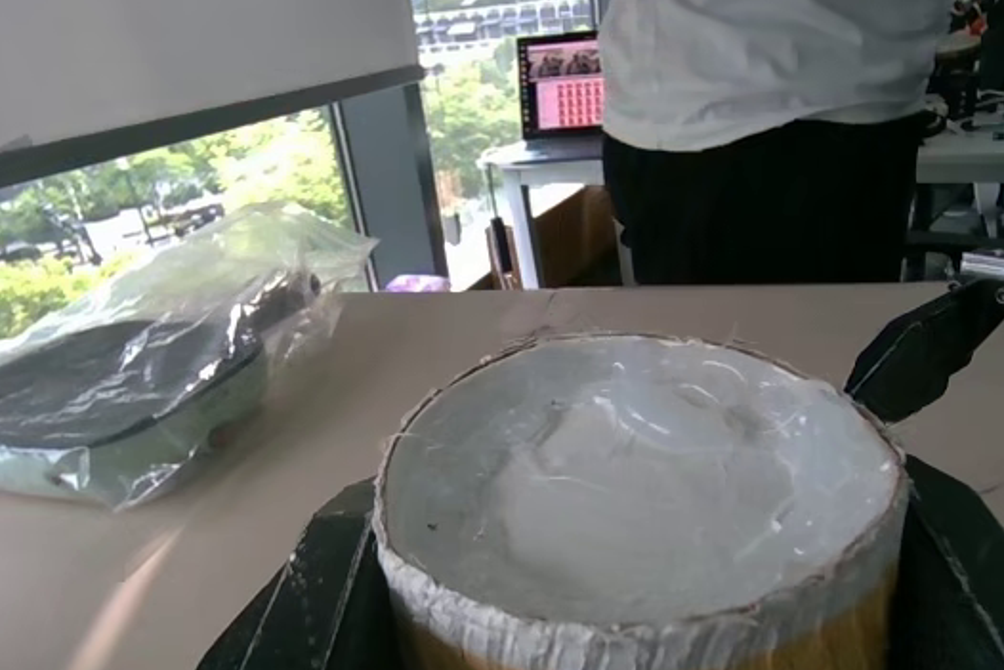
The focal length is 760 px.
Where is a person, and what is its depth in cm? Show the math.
Position in the image: (777, 92)
Endpoints: (604, 131), (922, 131)
Size in pixels = 922 - 604 = 318 px
True size: about 33.5 cm
Depth = focal length * true size / size in pixels = 760 * 33.5 / 318 = 80.1 cm
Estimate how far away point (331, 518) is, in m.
0.081
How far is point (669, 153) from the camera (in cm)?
79.7
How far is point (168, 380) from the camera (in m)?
0.457
